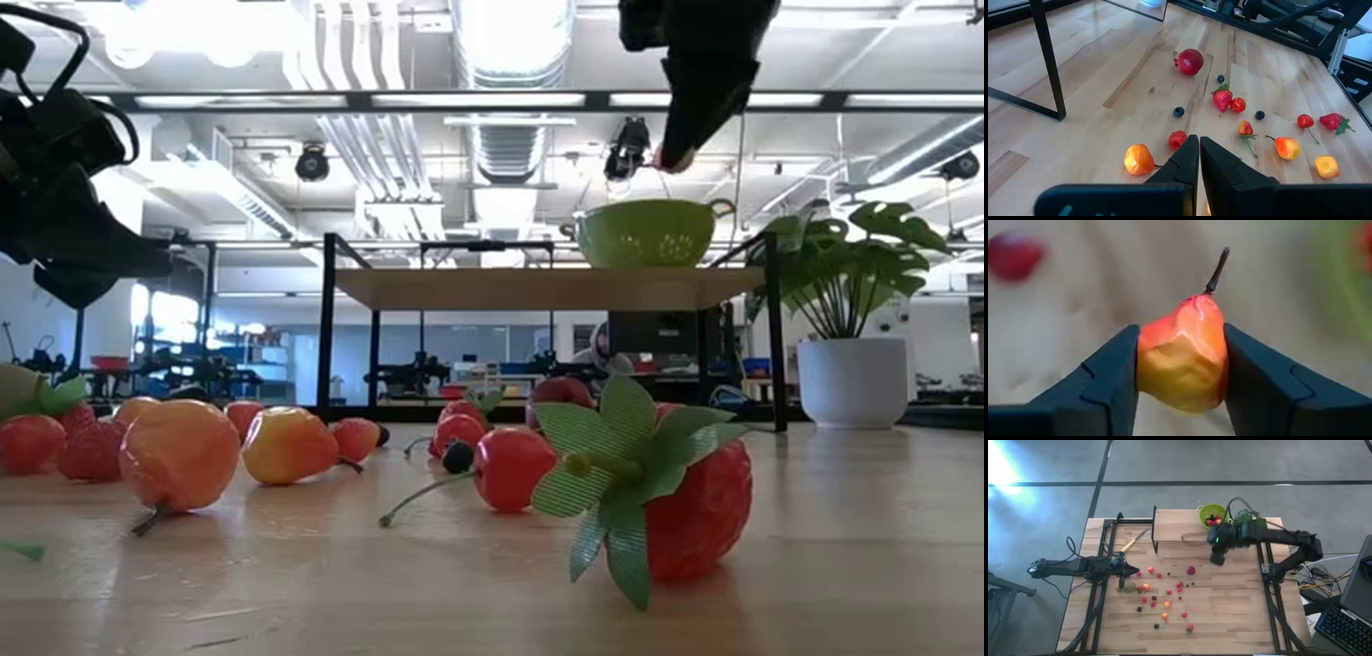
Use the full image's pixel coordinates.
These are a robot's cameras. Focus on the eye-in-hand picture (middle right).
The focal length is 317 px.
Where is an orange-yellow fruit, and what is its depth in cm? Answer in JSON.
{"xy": [1184, 361], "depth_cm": 8.6}
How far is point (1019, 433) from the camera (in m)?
0.035
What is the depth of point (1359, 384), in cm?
37.1
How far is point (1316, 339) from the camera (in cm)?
36.6
